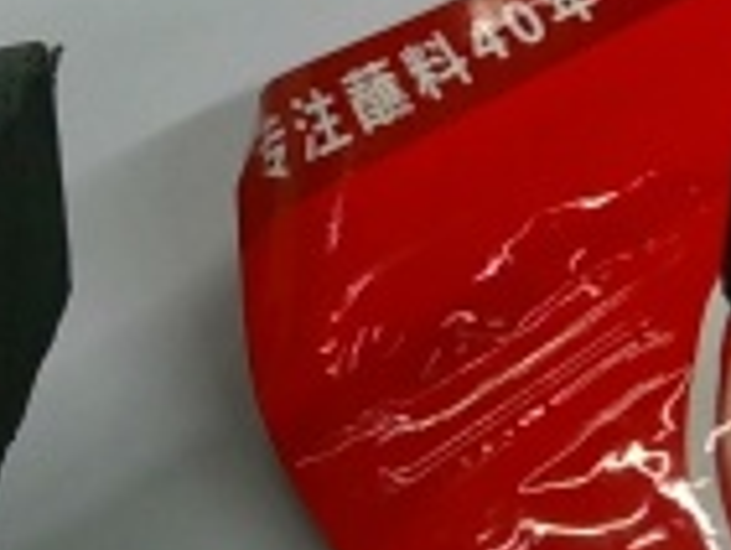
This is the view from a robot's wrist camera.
**Given the spot at pixel 588,12 and the spot at pixel 360,428, return the one farther from the camera.**
The spot at pixel 588,12

**Which object has the greater depth, the spot at pixel 272,365 or the spot at pixel 287,54?**
The spot at pixel 287,54

**depth from camera for the spot at pixel 199,313**
Approximately 12.9 cm

**Depth reading at the spot at pixel 614,516?**
Approximately 12.3 cm

**From the camera, how far is the spot at pixel 624,179?**
Approximately 13.6 cm

